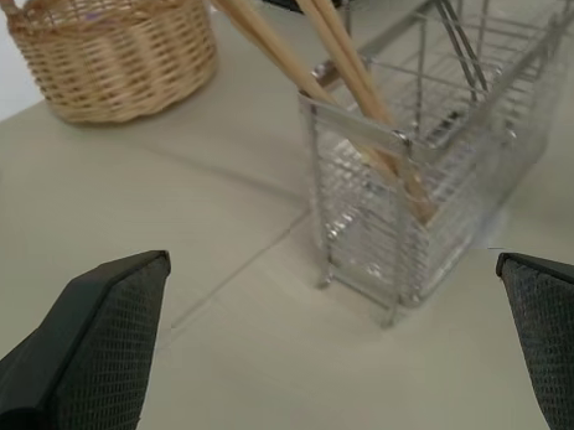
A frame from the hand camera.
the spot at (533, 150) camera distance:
366 mm
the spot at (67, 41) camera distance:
449 mm
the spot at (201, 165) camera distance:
443 mm
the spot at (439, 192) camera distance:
259 mm
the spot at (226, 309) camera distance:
323 mm
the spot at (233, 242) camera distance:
369 mm
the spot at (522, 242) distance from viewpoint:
331 mm
